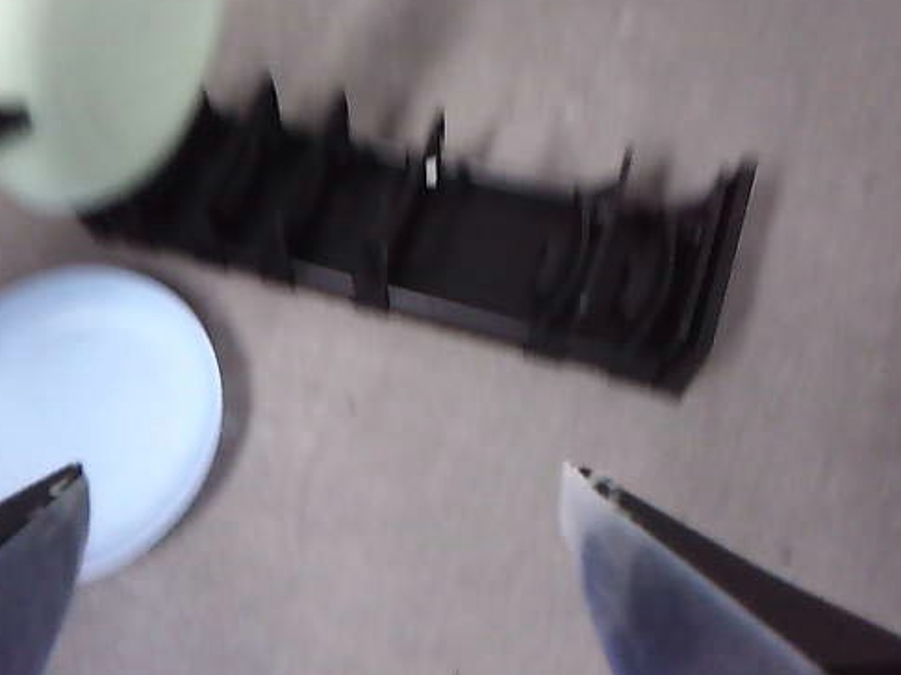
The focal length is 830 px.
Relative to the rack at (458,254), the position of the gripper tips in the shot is lower.
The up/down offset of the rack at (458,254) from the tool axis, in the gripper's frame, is 7.8cm down.
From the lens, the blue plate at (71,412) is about 53.7cm away.
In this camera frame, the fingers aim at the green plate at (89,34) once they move up.
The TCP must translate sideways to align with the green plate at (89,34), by 12.1cm to the left.
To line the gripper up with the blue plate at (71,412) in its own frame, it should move 17.3cm to the left and 17.4cm down.
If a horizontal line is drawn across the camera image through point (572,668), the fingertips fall above it.
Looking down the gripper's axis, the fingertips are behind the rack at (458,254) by 39.7cm.
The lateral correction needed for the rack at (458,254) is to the right.
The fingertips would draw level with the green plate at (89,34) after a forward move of 31.3cm.
